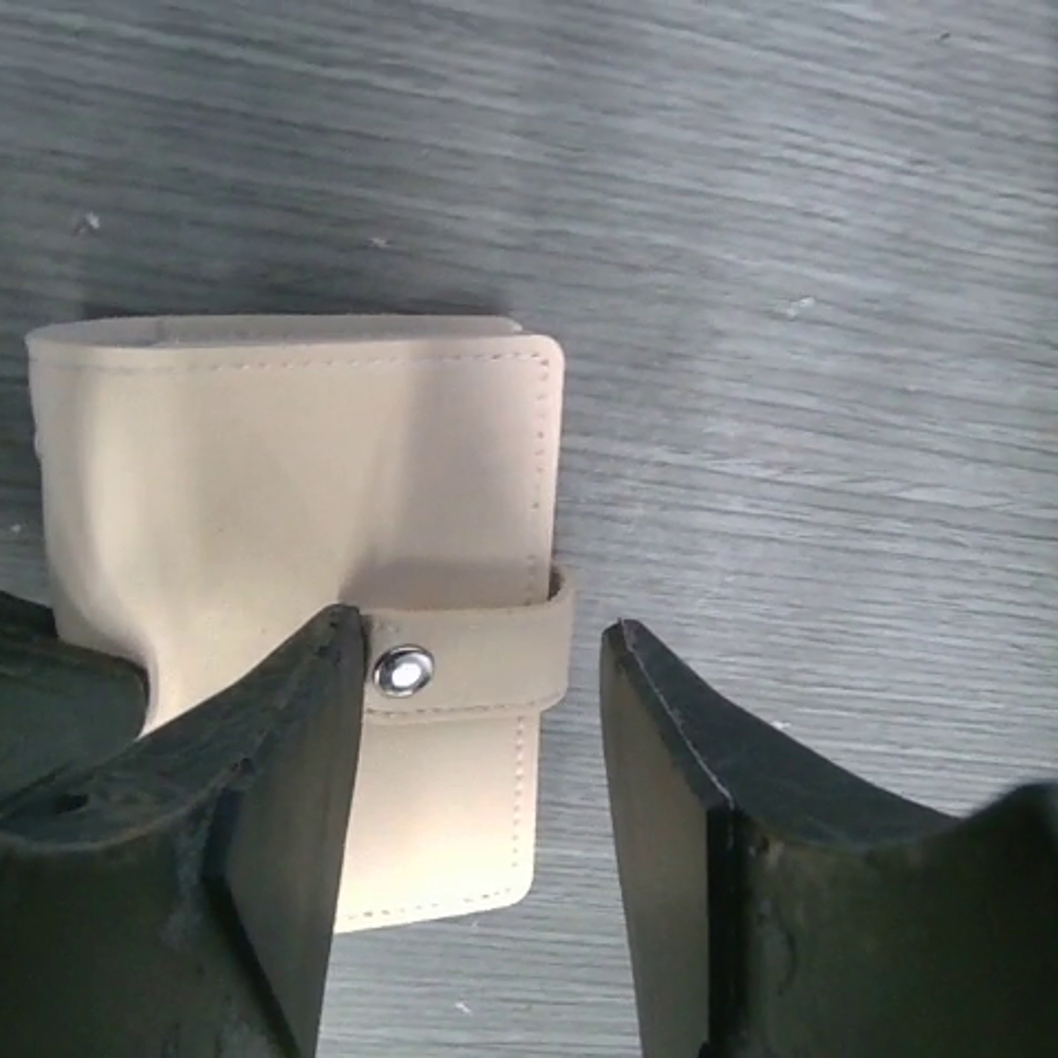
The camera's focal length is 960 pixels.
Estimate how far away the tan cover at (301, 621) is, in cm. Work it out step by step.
Actual span ≈ 7.7 cm
Edge pixels: (63, 633), (570, 609)
Span in the image = √((570 - 63)² + (633 - 609)²) = 508 px
Distance = focal length · actual span / span in the image = 960 · 7.7 / 508 = 14.6 cm
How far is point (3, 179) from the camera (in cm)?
14.5
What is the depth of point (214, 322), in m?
0.151
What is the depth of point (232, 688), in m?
0.109
